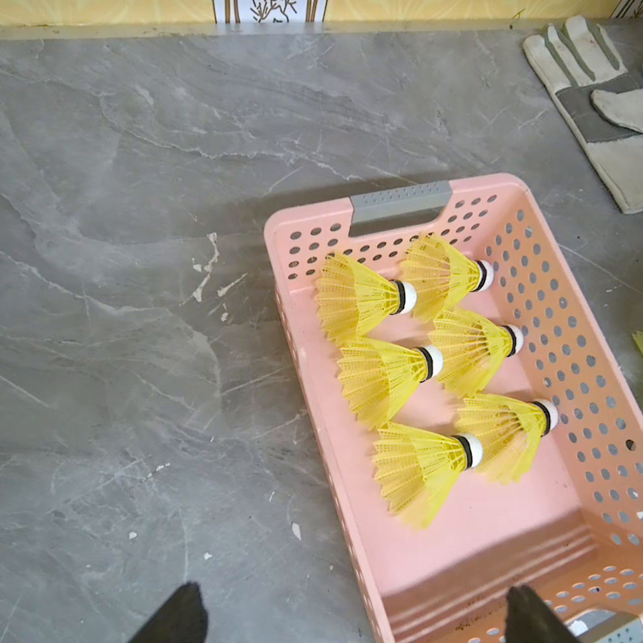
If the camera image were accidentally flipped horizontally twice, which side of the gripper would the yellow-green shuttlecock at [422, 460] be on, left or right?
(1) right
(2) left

(1) right

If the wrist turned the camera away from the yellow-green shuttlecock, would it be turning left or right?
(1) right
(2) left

(2) left

